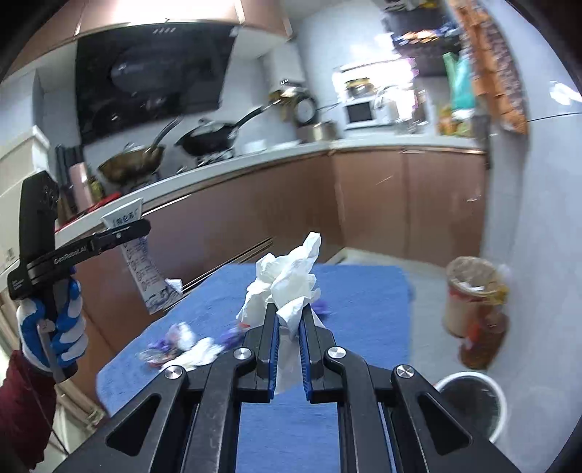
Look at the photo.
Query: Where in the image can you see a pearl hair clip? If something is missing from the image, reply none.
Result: none
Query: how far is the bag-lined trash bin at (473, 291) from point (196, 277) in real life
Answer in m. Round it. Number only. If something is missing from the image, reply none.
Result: 1.05
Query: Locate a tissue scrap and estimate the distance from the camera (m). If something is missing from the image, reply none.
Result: (175, 342), 0.41m
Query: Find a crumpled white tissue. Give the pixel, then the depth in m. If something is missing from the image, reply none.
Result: (287, 280), 0.13m
